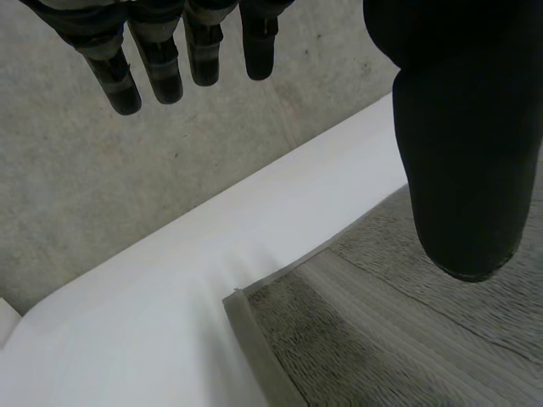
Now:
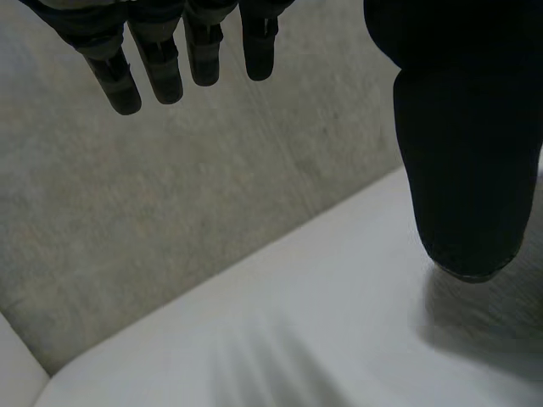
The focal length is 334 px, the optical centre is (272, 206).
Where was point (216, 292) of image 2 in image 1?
[194, 225]
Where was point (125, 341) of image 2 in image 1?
[99, 277]
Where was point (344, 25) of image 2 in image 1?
out of view
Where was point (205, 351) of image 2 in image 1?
[186, 281]
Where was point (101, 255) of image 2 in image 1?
[64, 189]
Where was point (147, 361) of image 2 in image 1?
[124, 294]
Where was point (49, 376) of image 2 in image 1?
[20, 315]
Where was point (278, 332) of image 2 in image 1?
[264, 259]
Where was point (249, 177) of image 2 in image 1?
[225, 103]
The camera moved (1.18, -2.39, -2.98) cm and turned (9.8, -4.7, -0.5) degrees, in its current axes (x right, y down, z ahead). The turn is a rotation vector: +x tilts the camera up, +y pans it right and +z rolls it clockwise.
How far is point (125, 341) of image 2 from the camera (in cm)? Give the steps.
Match in image 1: (99, 277)
Lens distortion: small
Without the rotation = (99, 277) rotated by (-9.8, 4.7, 0.5) degrees = (124, 334)
Parallax in y = 334 - 341 = -7 px, too small to triangulate
Depth by eye: about 54.9 cm
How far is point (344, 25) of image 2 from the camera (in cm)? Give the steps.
Match in image 1: out of view, so can't triangulate
Depth by eye: about 68.8 cm
